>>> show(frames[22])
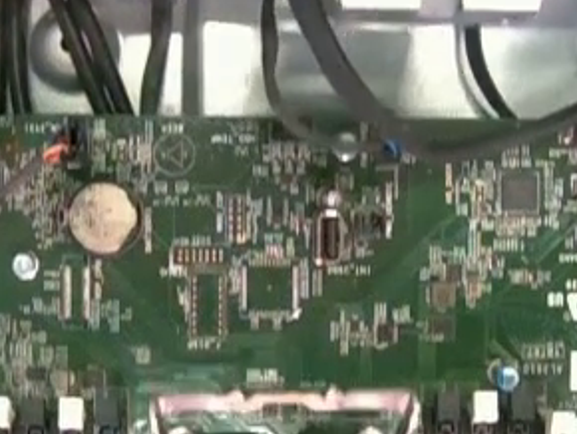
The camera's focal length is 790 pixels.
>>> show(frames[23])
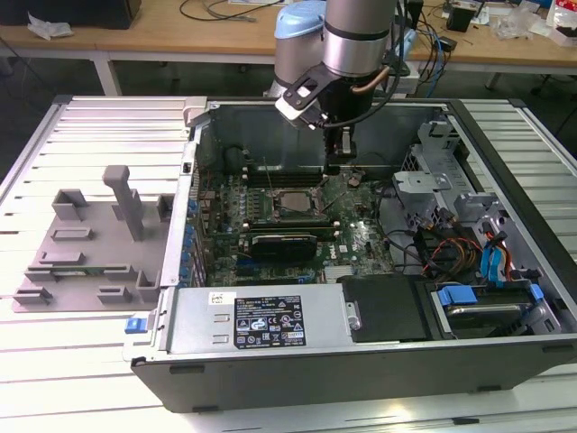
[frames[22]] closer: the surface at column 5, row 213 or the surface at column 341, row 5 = surface at column 341, row 5
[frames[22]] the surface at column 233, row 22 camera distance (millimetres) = 251
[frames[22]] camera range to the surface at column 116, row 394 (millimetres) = 218
